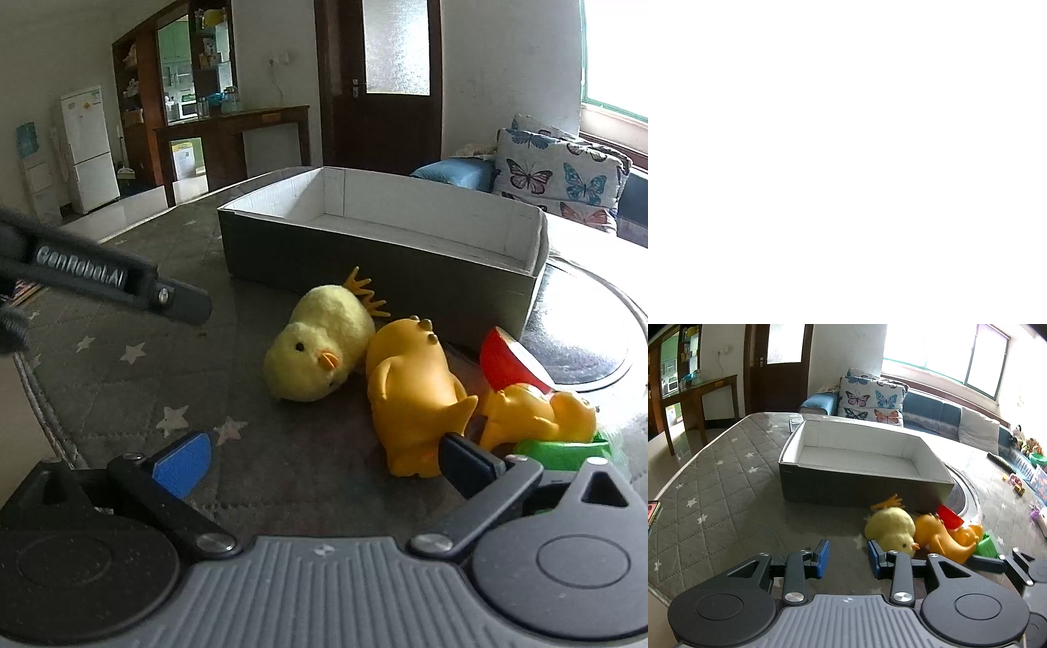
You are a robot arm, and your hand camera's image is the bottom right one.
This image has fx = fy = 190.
So how far away from us is the box at (865, 486) in this picture? about 265 mm
How far off is the desk at (723, 498) from whoever took this picture? about 275 mm
Would pixel (964, 504) be more than 200 mm from the camera in this shot? (Y/N) Y
Tell me which of pixel (741, 567) and pixel (931, 439) is more distant from the lens. pixel (931, 439)
Can you tell how far pixel (711, 386) is from the camera? about 1299 mm
Can you tell me whether pixel (944, 377) or pixel (828, 355) is closer to the camera? pixel (828, 355)
What depth does the camera see pixel (896, 439) at? about 415 mm
